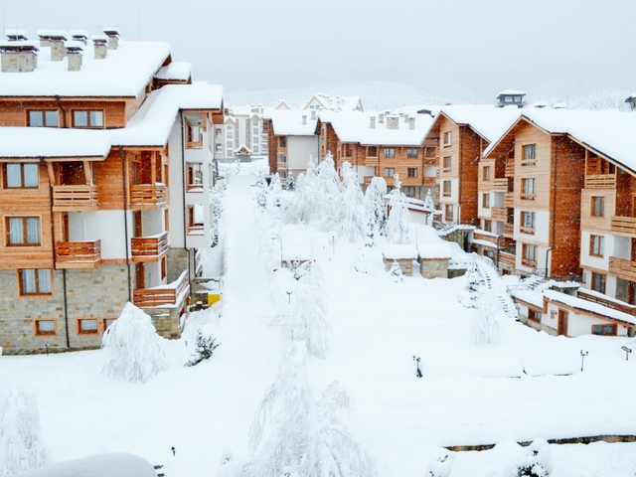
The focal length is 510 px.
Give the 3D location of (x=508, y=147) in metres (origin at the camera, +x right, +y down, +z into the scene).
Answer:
(13.46, -6.43, 36.09)

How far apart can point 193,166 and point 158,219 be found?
20.2 feet

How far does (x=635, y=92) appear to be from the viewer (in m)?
42.7

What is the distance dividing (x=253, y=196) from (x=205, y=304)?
3261 cm

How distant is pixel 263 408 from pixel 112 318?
46.9 feet

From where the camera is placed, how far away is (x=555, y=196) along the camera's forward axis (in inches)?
1146

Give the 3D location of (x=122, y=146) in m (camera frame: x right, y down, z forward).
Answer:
(-8.12, -3.82, 21.23)

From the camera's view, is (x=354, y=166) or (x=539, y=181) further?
(x=354, y=166)

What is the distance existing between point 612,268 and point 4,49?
30.9 m

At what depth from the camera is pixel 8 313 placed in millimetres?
21719

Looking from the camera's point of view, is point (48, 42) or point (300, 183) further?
point (300, 183)

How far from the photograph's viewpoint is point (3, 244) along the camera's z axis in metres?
21.1

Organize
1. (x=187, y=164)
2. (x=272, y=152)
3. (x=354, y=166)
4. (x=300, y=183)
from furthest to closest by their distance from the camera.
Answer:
(x=272, y=152) > (x=354, y=166) > (x=300, y=183) > (x=187, y=164)

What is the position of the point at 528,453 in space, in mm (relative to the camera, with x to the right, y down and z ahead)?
(5066, 5186, 12305)

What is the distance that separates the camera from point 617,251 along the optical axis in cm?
2552

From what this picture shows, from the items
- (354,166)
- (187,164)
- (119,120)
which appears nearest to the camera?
(119,120)

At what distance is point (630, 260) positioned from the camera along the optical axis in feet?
80.5

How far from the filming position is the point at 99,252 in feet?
71.8

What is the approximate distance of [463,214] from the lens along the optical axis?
141 ft

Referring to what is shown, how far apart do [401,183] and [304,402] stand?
161 ft

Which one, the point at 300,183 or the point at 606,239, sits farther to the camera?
the point at 300,183

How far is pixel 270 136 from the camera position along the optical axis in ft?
229

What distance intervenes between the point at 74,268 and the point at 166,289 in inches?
154
